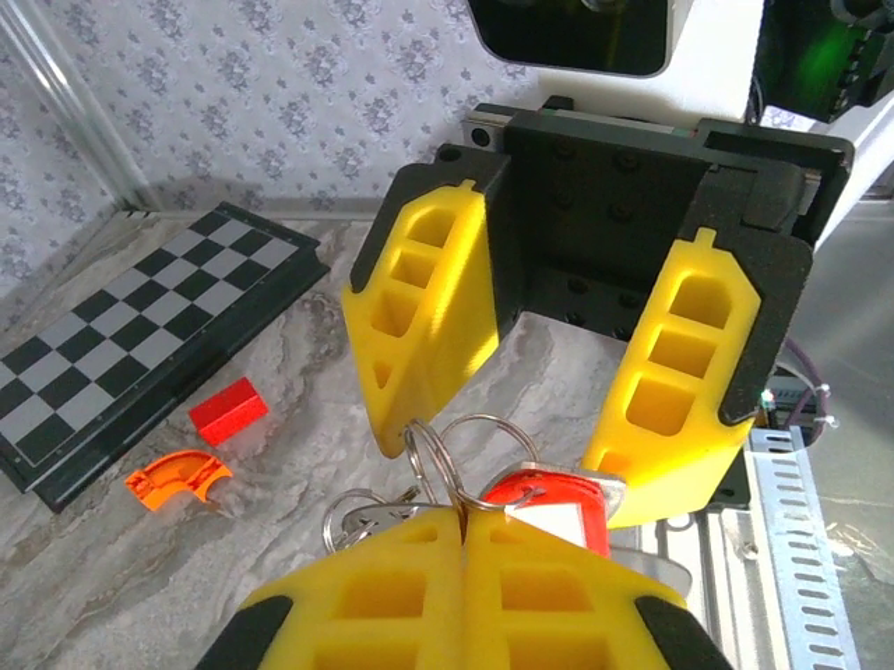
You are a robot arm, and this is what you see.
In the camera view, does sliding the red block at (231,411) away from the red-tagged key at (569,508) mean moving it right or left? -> left
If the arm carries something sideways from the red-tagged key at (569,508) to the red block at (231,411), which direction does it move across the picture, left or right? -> left
